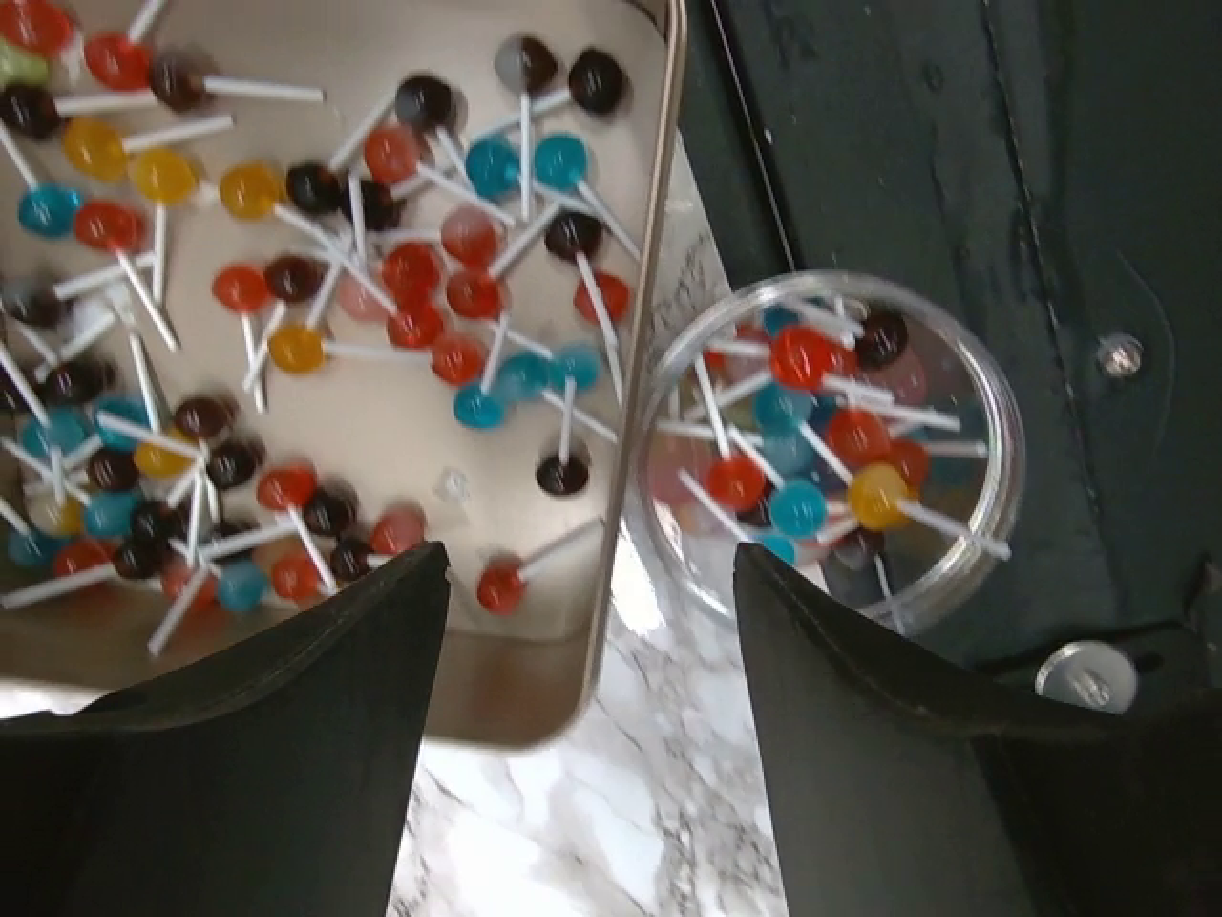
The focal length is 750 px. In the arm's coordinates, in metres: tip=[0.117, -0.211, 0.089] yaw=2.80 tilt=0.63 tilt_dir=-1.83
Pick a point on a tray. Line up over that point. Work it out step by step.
Tray: at (375, 428)
Spot straight below the gripper: (611, 467)
Offset right in the image ≈ -0.070 m
Offset up in the image ≈ 0.012 m
Image right, in the arm's axes = (cos(yaw), sin(yaw)) = (cos(2.80), sin(2.80)) = (-0.942, 0.335)
Image up, in the arm's axes = (-sin(yaw), cos(yaw)) = (-0.335, -0.942)
Move = offset right × image right + offset up × image up = -0.070 × (-0.942, 0.335) + 0.012 × (-0.335, -0.942) = (0.062, -0.035) m
Target = tip + move = (0.117, -0.211) + (0.062, -0.035) = (0.179, -0.246) m
Length of the move = √(0.062² + (-0.035)²) = 0.071 m
Lined up to begin with (within 0.02 m)? 0.071 ≥ 0.02, so no
